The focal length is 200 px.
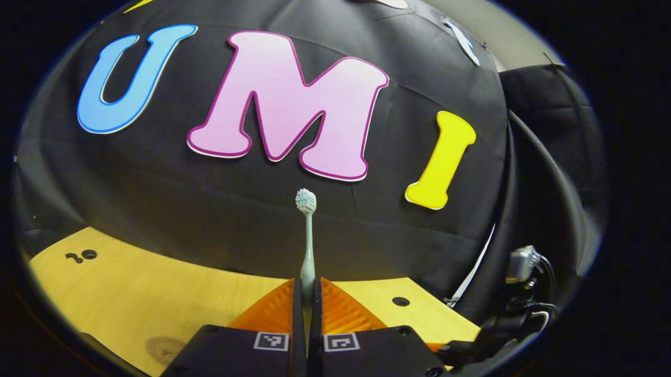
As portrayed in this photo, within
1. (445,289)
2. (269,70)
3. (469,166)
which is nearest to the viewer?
(269,70)

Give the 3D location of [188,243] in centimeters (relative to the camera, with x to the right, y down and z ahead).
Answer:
(-33.0, 14.2, 34.8)

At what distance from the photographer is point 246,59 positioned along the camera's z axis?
27.9 centimetres

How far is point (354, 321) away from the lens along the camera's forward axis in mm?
78

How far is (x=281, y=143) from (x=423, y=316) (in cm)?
59.5

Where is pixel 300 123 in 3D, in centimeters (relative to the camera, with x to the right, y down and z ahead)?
(-6.4, -14.1, 36.1)

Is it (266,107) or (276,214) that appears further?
(276,214)

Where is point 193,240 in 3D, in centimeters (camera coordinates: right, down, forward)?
(-31.3, 13.3, 35.1)

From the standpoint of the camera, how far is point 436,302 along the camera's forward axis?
48.0 centimetres

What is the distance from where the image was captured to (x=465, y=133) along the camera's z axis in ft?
1.681

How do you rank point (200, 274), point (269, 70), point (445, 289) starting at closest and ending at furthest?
point (269, 70) → point (200, 274) → point (445, 289)

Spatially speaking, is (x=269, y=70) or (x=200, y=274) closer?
(x=269, y=70)

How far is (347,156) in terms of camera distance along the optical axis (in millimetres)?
416

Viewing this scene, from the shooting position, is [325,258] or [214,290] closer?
[214,290]

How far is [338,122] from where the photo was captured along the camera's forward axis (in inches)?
15.31

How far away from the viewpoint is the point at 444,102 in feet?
1.543

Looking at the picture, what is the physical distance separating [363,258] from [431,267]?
0.323m

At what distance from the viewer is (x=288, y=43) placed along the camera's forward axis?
300 millimetres

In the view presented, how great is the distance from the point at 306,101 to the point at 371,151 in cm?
18.3

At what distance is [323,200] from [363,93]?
280mm

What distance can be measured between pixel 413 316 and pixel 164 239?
2.170 feet

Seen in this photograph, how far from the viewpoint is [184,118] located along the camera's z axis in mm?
269

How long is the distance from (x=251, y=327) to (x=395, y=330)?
65 mm
